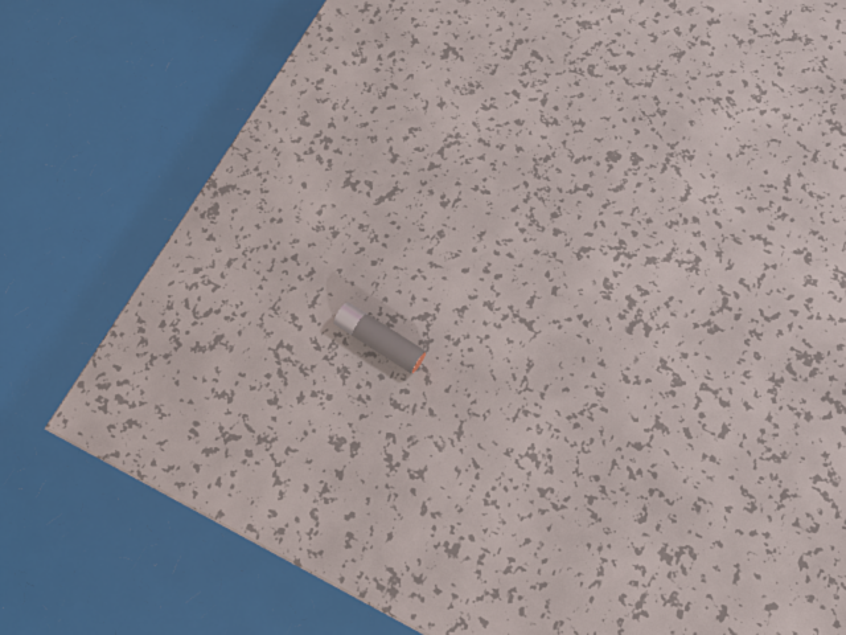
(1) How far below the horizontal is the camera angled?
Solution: 71°
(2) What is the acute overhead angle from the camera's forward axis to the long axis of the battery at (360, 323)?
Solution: 52°
